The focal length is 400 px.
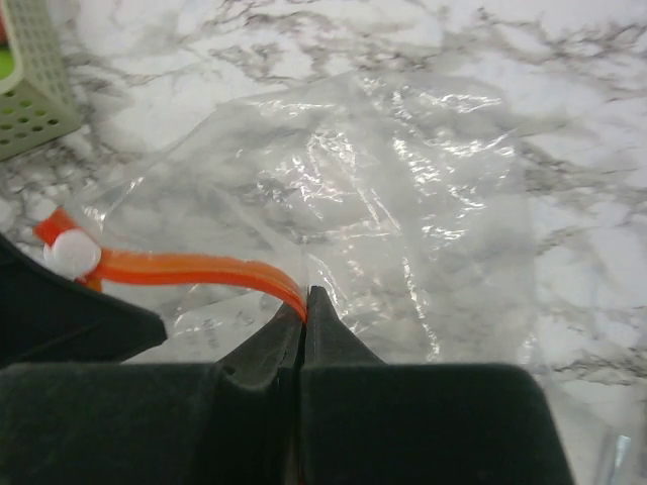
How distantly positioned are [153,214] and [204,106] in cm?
10.9

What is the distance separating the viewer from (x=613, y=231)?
0.316 metres

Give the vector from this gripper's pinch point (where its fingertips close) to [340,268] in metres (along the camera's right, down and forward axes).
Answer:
(0.017, -0.001, 0.172)

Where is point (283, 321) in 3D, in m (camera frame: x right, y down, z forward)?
(-0.011, 0.021, 0.107)

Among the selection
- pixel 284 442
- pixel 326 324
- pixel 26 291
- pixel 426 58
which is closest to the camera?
pixel 284 442

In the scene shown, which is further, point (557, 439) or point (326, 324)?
point (326, 324)

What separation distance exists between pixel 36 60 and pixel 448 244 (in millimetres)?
363

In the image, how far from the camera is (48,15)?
0.388m

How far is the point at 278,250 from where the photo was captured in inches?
12.89

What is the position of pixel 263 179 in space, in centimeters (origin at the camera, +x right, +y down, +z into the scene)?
(-5.4, -5.6, 34.2)

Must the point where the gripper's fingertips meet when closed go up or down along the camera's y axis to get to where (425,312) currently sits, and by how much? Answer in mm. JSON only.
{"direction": "down", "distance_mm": 34}

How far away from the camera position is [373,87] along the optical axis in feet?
1.168

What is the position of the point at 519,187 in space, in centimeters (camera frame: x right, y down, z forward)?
(16.1, -4.8, 32.8)

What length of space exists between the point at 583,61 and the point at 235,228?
0.343 meters

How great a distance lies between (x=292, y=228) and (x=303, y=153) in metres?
0.069

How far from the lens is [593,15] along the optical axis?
0.361 m

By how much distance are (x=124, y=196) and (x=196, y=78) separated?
128 millimetres

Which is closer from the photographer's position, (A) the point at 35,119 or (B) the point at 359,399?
(B) the point at 359,399

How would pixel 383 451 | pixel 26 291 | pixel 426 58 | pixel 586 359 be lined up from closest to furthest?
1. pixel 383 451
2. pixel 26 291
3. pixel 586 359
4. pixel 426 58

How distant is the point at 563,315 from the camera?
30.4 centimetres

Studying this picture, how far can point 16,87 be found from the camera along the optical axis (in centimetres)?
28.7

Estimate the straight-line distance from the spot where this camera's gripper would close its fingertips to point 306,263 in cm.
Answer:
17.5

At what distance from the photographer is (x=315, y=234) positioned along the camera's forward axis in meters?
0.329

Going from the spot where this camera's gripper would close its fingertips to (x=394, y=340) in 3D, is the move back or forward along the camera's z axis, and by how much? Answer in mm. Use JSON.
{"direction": "forward", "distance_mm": 158}

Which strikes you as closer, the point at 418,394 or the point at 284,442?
the point at 418,394

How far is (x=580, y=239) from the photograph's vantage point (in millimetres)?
316

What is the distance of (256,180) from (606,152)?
29.8 centimetres
